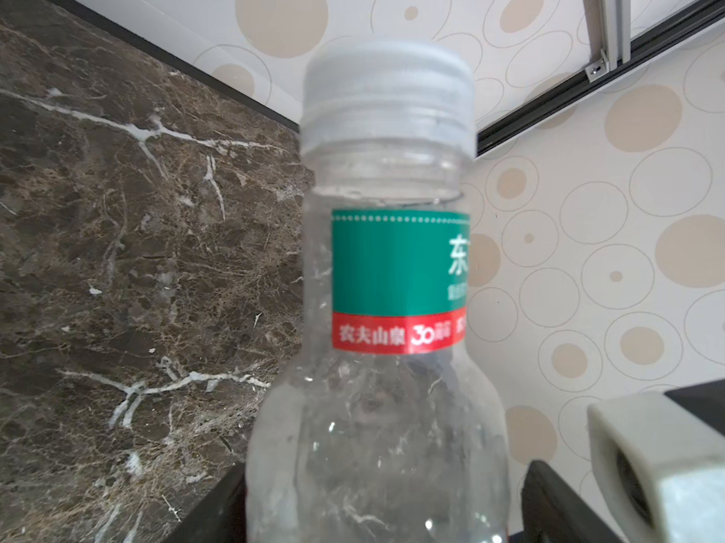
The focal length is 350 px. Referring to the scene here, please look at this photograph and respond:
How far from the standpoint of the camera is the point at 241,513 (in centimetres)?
8.3

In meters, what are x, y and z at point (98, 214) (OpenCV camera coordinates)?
(-0.207, -0.041, 0.293)

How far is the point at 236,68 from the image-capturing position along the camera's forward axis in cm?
46.8

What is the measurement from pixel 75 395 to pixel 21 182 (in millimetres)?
145

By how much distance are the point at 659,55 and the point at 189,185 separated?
72.0 centimetres

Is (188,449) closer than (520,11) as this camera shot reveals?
Yes

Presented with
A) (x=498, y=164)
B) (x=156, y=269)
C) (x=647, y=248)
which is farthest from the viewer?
(x=498, y=164)

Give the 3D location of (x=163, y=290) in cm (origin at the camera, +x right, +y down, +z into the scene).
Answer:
(-16.9, 1.6, 31.1)

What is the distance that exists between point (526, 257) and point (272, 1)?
0.55 m

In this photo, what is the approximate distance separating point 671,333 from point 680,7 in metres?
0.47

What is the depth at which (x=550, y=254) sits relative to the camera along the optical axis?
624 millimetres

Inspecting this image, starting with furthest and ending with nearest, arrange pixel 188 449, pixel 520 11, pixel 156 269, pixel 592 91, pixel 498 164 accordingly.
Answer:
pixel 498 164
pixel 592 91
pixel 520 11
pixel 156 269
pixel 188 449

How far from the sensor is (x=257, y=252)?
0.40 meters

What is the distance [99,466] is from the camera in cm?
24.0

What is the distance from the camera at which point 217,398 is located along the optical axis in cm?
31.3

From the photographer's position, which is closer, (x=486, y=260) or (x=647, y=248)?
(x=647, y=248)

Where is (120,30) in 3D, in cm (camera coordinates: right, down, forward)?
(-24.1, -22.6, 37.7)

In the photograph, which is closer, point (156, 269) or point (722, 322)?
point (156, 269)

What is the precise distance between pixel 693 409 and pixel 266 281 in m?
0.37

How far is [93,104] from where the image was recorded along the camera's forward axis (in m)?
0.32

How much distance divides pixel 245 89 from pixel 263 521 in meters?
0.53

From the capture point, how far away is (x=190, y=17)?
40.6cm

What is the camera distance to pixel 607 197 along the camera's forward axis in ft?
1.88
